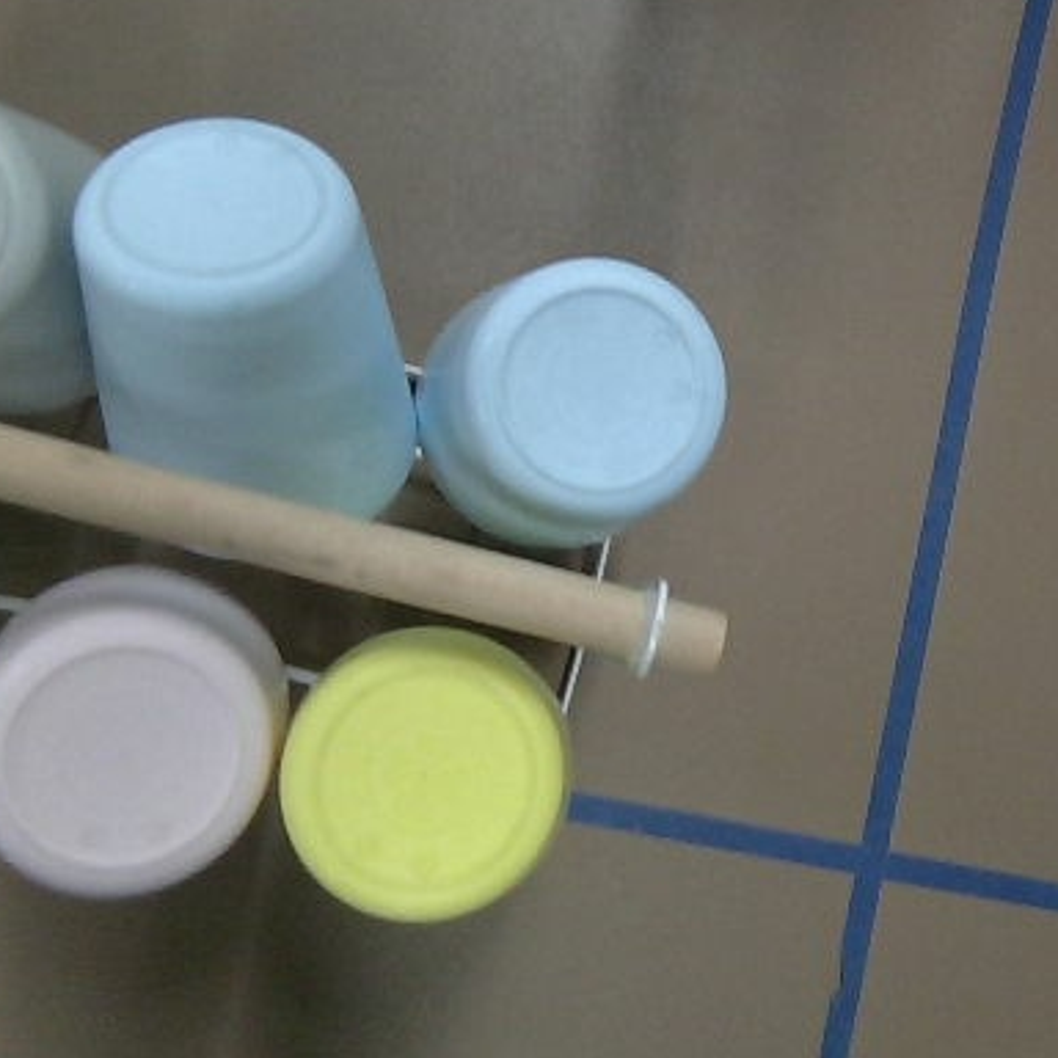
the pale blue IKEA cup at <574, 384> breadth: 77 mm.
